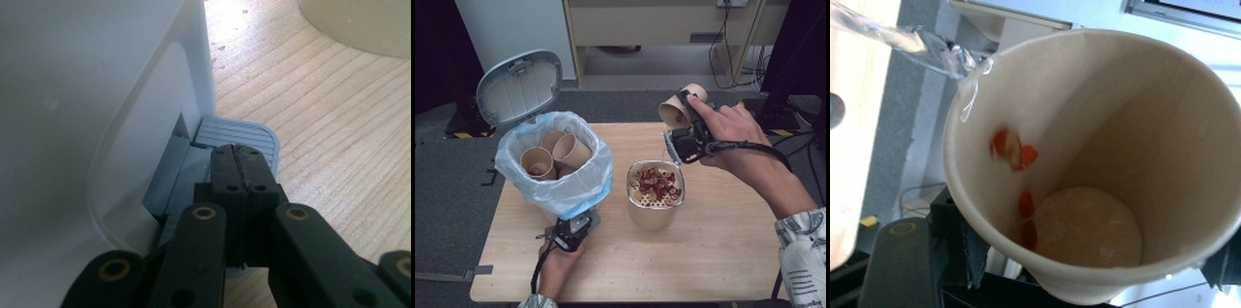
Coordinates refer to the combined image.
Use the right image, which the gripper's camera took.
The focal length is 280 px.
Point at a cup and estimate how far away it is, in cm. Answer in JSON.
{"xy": [1096, 159], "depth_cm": 15.3}
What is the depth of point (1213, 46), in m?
1.350
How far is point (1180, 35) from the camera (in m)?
1.359
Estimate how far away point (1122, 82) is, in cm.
10.5
